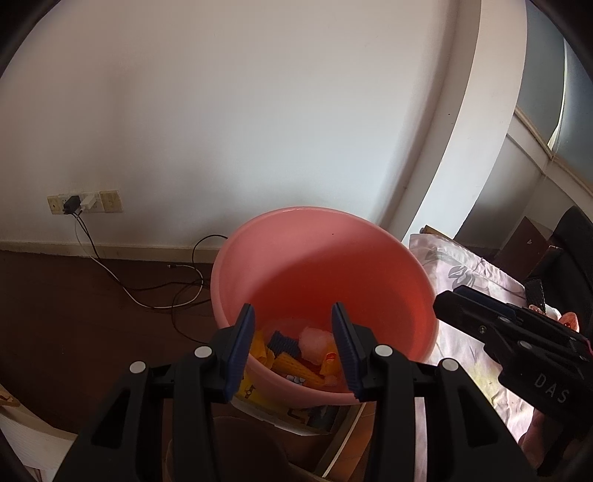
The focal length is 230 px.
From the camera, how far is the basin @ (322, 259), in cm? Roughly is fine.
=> About 31 cm.
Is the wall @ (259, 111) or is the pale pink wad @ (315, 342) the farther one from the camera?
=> The wall.
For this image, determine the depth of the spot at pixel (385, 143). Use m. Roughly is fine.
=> About 0.60 m.
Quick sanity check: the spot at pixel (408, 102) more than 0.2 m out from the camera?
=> Yep.
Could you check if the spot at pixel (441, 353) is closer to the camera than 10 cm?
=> Nope.
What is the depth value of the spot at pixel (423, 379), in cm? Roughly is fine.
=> About 6 cm.
